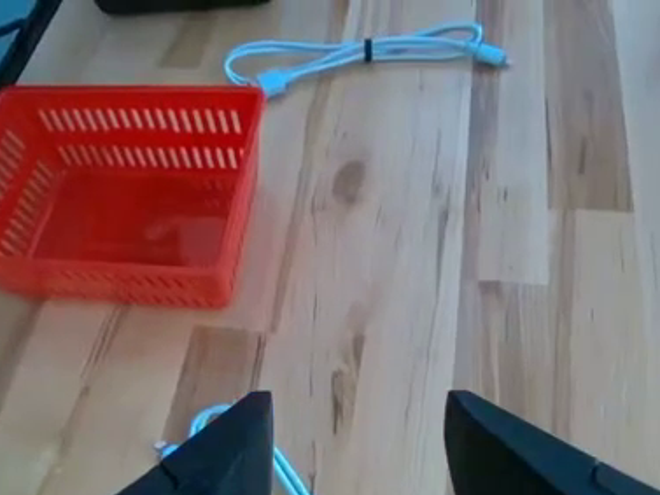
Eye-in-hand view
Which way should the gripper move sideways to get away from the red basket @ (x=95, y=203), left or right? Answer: Right
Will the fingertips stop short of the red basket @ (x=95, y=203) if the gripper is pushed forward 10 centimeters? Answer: Yes
